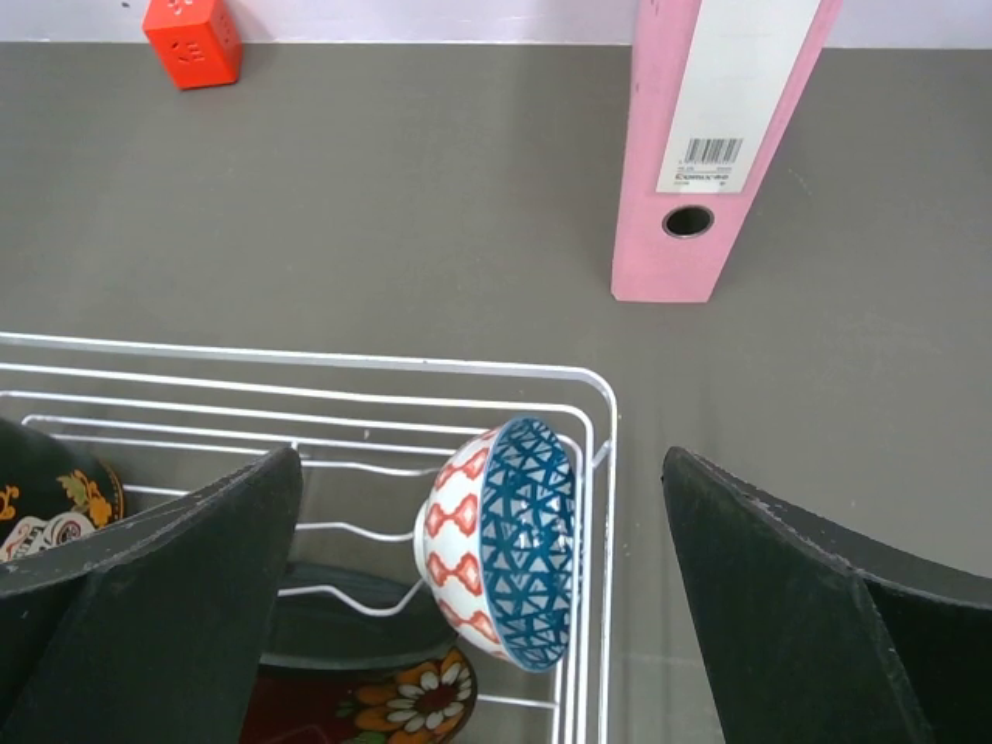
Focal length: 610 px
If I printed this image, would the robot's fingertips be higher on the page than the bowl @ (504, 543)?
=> yes
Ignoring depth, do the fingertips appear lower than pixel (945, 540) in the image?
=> no
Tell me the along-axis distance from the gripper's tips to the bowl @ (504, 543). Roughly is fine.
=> 2 in
